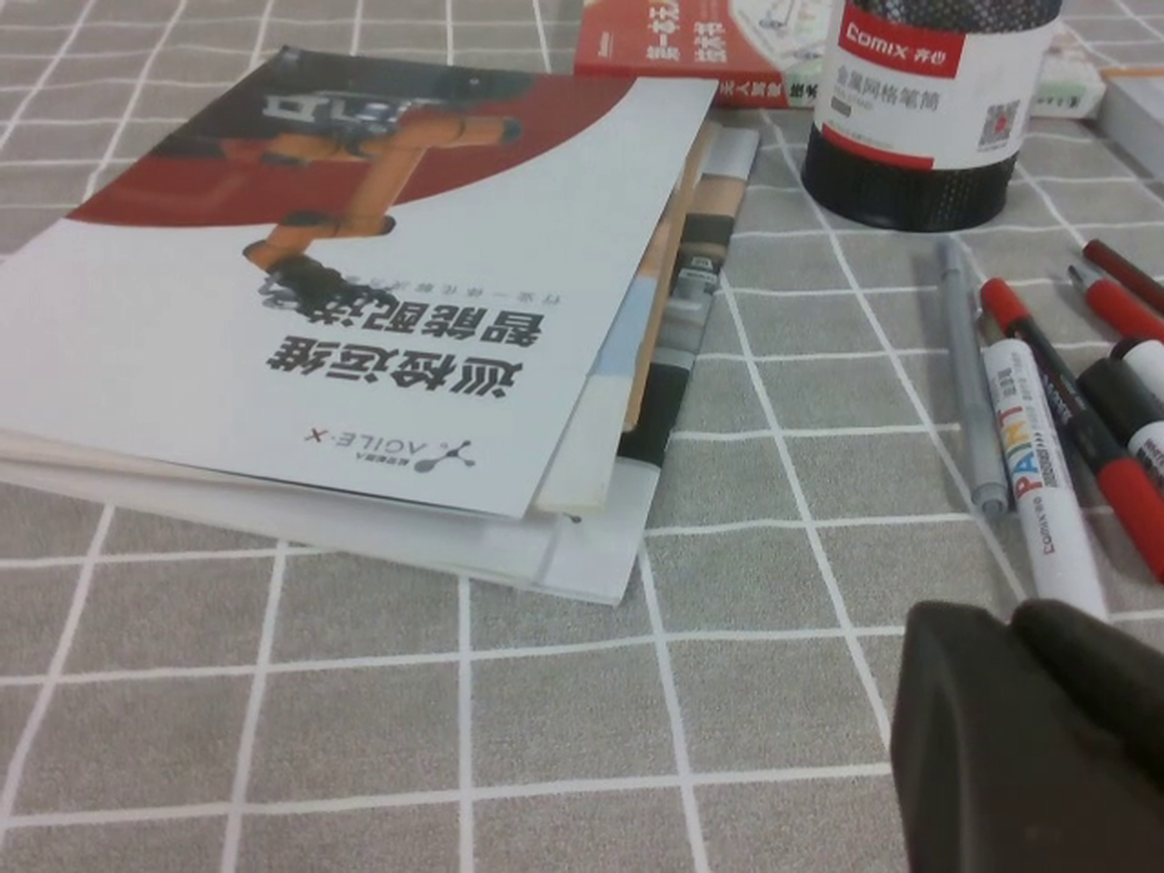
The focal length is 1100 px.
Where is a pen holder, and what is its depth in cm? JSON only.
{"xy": [928, 80], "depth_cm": 40.1}
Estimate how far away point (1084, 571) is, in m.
0.276
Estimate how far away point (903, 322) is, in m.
0.387
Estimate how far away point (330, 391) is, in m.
0.323
